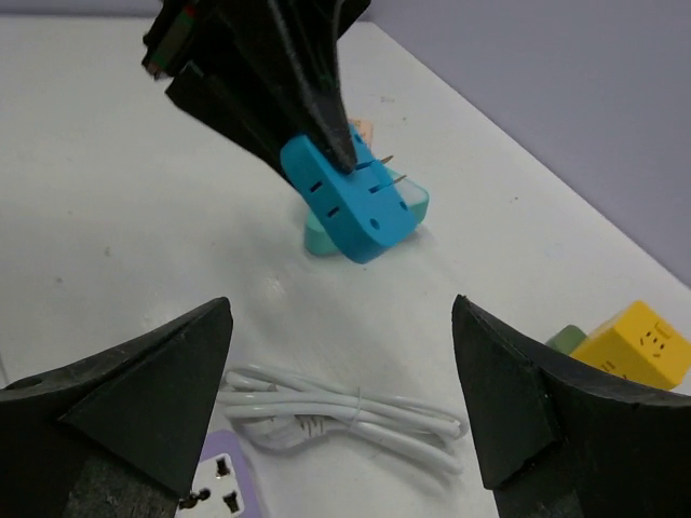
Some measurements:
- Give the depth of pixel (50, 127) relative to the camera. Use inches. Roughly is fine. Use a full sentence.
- The estimated depth of pixel (50, 127) from the camera is 16 in.
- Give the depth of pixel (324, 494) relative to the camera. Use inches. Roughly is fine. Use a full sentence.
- The estimated depth of pixel (324, 494) from the camera is 11 in.
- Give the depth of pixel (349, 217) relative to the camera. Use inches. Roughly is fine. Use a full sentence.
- The estimated depth of pixel (349, 217) from the camera is 7 in.
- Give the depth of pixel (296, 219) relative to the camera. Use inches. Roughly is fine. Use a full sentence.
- The estimated depth of pixel (296, 219) from the camera is 17 in.
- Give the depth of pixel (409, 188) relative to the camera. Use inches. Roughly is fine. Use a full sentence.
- The estimated depth of pixel (409, 188) from the camera is 17 in.
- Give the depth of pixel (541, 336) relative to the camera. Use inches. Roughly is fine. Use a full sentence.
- The estimated depth of pixel (541, 336) from the camera is 17 in.
